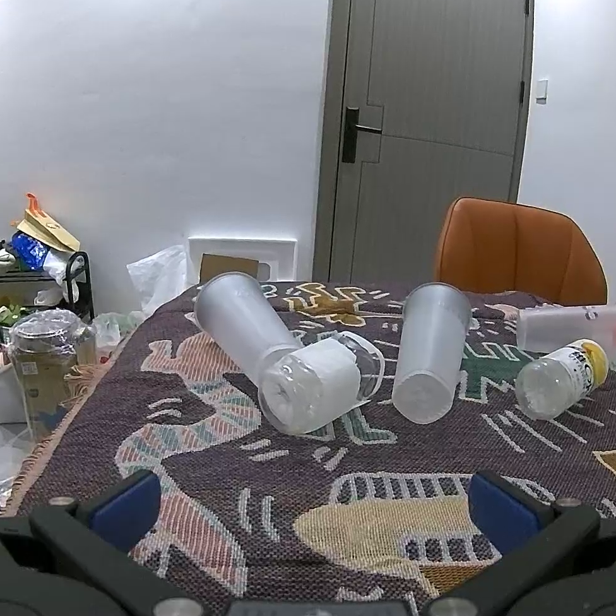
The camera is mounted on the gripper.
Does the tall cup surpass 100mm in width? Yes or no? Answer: no
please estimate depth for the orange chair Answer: approximately 1042mm
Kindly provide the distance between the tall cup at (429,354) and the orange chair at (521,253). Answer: approximately 770mm
